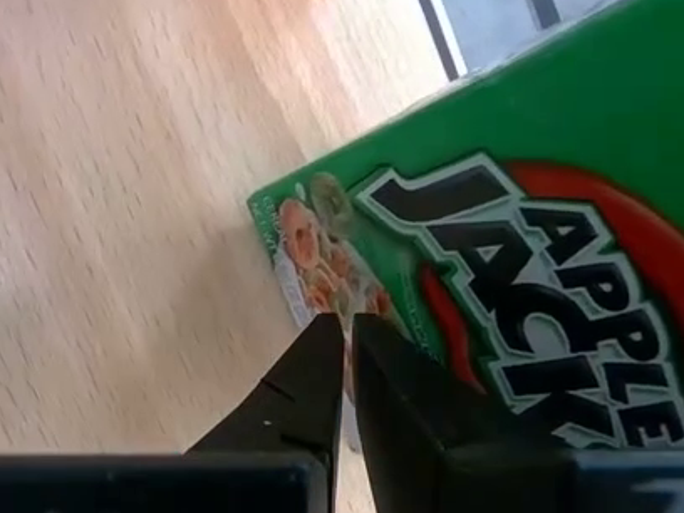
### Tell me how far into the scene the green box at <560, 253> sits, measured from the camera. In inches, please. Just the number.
3.0

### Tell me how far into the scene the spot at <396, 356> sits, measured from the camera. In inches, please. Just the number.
3.4

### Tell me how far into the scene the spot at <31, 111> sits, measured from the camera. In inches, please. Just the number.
4.9

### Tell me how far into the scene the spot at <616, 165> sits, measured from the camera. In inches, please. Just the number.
2.6

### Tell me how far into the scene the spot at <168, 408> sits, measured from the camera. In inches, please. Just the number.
5.2

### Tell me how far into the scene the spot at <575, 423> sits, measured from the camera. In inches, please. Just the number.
3.3

